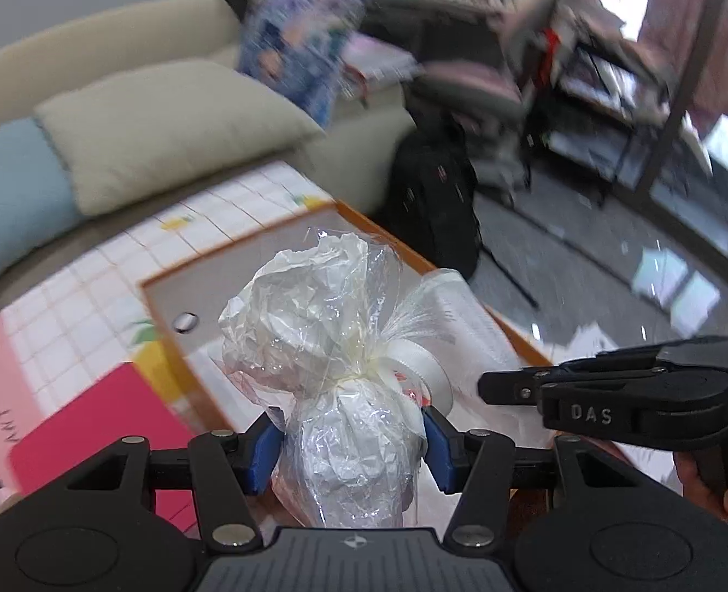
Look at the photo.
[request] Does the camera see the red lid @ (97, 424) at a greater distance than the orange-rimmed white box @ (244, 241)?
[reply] no
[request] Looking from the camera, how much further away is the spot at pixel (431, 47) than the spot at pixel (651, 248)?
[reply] 32.9 centimetres.
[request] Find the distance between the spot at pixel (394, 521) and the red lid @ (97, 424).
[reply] It's about 19.0 centimetres.
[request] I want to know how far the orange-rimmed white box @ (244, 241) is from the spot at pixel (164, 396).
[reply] ~16.5 centimetres
